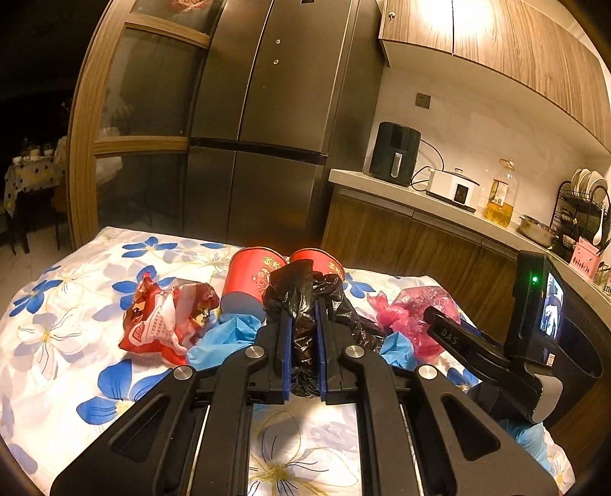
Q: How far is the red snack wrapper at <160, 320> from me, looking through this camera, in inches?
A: Roughly 5.9in from the viewpoint.
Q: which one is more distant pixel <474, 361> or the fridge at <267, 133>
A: I'd go with the fridge at <267, 133>.
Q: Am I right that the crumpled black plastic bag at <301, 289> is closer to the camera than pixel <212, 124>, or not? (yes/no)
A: Yes.
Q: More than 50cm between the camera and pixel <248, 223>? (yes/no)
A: Yes.
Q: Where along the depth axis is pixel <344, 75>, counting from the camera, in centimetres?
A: 66.0cm, roughly.
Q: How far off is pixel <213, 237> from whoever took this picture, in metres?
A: Close to 1.050m.
